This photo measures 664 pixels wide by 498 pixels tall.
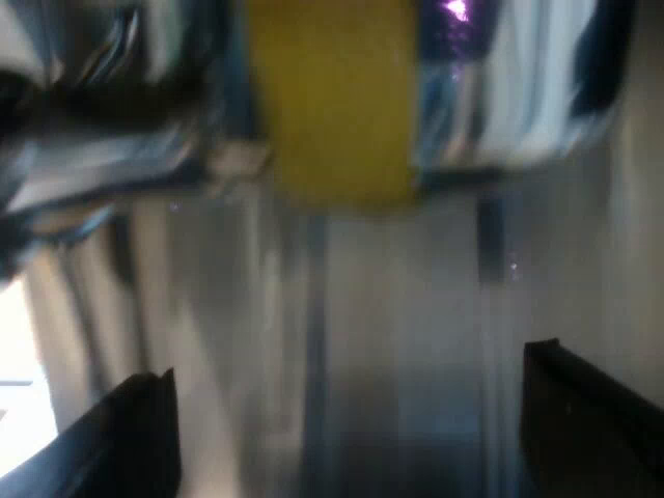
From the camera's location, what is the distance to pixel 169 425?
103 mm

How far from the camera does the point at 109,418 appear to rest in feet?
0.28

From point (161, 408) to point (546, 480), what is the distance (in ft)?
0.20

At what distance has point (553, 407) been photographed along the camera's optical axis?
9.8 cm

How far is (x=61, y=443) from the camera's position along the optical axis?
0.265ft

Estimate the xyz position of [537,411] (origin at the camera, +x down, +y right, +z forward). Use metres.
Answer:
(0.024, 0.032, 0.103)

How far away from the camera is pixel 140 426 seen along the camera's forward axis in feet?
0.30

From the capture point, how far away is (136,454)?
8.9 centimetres

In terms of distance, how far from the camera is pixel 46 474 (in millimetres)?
74

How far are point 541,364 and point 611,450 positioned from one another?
2.0 centimetres

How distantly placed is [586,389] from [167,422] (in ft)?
0.21

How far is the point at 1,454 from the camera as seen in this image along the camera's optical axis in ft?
0.76

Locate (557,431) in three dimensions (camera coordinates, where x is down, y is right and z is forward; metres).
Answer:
(0.026, 0.033, 0.097)

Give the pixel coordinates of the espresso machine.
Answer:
(394, 311)
